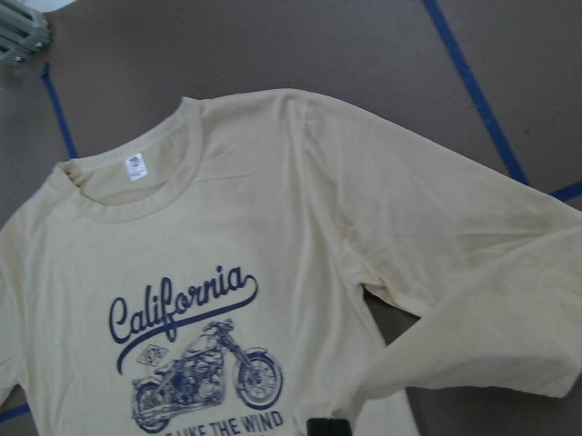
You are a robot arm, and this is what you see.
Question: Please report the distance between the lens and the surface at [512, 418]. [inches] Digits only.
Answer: 13.3

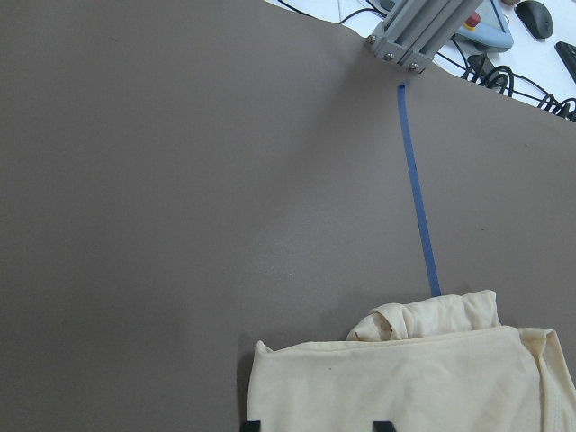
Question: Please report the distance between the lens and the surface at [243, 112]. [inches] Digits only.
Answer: 13.7

